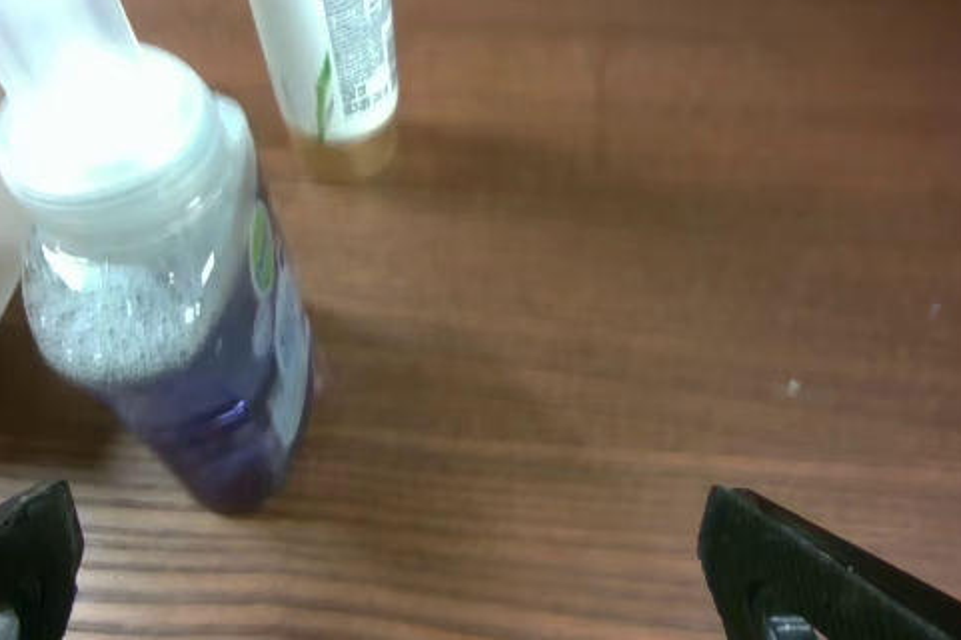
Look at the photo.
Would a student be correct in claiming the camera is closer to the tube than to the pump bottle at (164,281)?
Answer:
No
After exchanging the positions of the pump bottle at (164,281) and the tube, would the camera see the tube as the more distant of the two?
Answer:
No
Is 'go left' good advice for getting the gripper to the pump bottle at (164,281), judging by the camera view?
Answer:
Yes
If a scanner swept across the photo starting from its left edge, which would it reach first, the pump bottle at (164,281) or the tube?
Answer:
The pump bottle
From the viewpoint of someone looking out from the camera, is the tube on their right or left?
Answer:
Left
